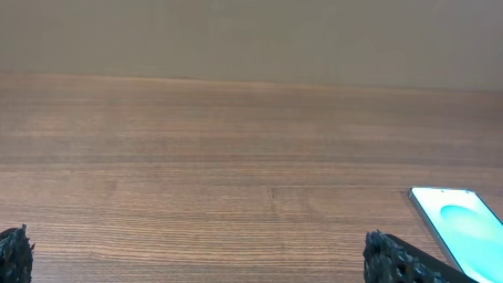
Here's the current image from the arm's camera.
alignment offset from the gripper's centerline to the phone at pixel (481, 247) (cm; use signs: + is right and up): 25, -17
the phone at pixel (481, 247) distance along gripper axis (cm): 16
